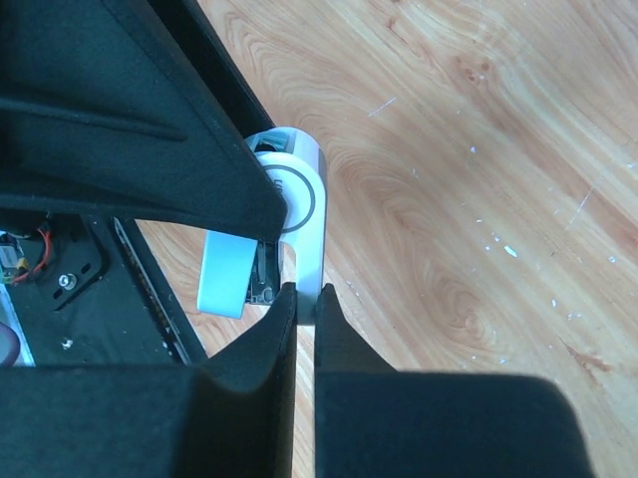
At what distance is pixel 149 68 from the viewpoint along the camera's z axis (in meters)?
0.097

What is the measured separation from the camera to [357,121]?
0.309 meters

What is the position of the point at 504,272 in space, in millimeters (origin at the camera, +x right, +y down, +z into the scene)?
(114, 20, 259)

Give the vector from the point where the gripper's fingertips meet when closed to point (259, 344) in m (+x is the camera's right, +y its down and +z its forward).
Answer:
(-0.010, 0.004, -0.058)

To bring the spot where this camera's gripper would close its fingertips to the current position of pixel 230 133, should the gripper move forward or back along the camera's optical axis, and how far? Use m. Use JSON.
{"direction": "back", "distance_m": 0.043}

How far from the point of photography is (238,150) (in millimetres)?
108

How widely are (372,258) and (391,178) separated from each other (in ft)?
0.185

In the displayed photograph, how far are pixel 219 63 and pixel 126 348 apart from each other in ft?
0.932

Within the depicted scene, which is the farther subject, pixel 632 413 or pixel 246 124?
pixel 632 413

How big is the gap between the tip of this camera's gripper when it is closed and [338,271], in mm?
147

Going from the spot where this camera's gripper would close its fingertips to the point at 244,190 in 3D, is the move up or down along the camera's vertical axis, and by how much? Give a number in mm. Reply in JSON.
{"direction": "up", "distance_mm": 31}

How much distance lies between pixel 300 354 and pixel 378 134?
0.241m

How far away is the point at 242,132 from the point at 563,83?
228 mm

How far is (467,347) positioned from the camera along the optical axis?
0.259 metres

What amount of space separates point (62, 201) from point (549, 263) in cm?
24.9

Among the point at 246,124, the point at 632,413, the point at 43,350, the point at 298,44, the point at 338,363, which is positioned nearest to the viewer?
the point at 338,363

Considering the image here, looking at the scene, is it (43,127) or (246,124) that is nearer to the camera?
(43,127)

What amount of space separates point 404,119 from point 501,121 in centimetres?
6.4

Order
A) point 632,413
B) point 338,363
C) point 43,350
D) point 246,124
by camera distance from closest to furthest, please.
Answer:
1. point 338,363
2. point 246,124
3. point 632,413
4. point 43,350

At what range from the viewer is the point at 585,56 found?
26.3 centimetres

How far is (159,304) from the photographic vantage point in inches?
13.55

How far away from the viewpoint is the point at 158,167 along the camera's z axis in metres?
0.109

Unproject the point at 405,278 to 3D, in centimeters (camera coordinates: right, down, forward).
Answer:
(5.6, 2.6, 27.9)

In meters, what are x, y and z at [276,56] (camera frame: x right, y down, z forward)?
(-0.034, -0.147, 0.343)

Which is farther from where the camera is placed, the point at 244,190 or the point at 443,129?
the point at 443,129

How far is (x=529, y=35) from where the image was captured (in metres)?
0.277

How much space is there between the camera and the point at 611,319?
236mm
